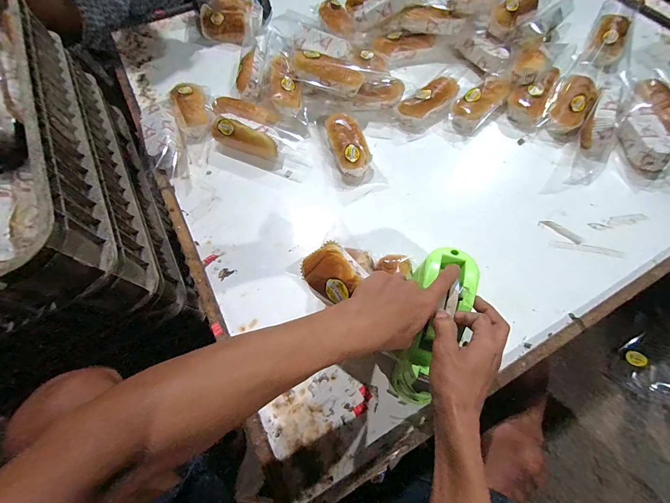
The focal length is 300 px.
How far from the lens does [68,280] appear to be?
331 millimetres

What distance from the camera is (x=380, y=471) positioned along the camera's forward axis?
37.3 centimetres

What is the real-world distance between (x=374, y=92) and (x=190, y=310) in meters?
0.565

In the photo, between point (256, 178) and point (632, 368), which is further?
point (632, 368)

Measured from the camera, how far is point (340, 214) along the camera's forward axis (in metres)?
0.550

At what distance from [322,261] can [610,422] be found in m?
0.750

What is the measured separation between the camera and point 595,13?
0.715 m

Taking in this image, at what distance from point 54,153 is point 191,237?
0.688 ft

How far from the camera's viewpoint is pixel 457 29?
2.182 feet

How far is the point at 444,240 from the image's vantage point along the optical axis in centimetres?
53.5

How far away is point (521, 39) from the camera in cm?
66.8

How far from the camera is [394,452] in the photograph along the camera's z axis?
0.383 m

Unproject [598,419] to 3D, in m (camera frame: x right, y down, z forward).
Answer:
(0.564, 0.360, 0.633)

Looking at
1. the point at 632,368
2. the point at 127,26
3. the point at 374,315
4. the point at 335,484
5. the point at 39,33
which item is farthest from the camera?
the point at 127,26

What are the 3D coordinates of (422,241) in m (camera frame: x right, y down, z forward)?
(0.158, -0.017, 0.536)

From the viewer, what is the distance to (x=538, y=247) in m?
0.505

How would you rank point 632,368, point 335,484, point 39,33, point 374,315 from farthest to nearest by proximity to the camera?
point 632,368, point 39,33, point 335,484, point 374,315

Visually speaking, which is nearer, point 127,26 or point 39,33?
point 39,33

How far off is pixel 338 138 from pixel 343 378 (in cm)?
43.0

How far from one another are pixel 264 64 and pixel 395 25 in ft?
1.035

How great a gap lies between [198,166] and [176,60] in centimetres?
37.4

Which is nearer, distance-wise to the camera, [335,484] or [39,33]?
[335,484]

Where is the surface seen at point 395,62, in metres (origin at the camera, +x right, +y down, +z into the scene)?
(0.142, -0.446, 0.696)
